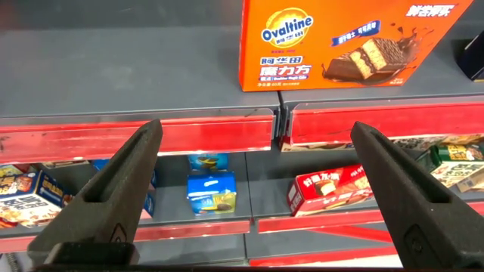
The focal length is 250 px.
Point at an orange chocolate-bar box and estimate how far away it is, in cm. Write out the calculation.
Position in the image: (341, 45)
Edge pixels: (240, 45), (435, 45)
Size in pixels = 435 - 240 = 195 px
True size ~ 17.9 cm
Depth = focal length * true size / size in pixels = 250 * 17.9 / 195 = 22.9 cm
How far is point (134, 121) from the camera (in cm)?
24.4
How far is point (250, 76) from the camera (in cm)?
24.3
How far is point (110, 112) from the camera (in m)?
0.242
